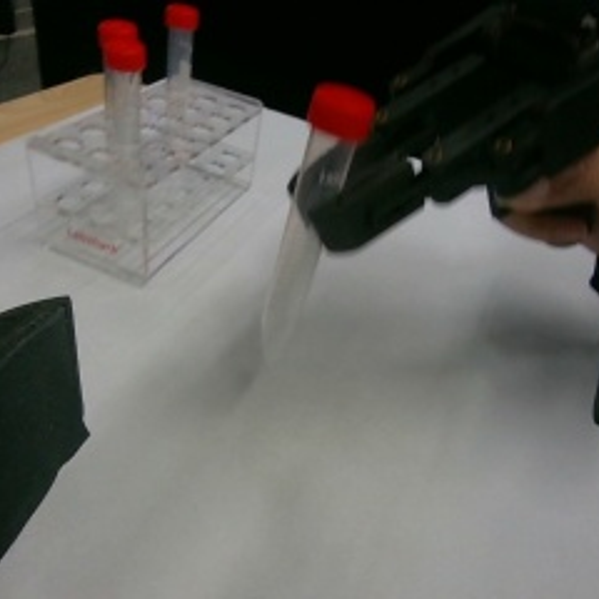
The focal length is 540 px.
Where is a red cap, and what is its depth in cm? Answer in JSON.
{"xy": [340, 106], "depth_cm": 17.2}
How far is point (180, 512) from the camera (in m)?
0.231
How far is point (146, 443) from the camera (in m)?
0.254
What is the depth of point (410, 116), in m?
0.220
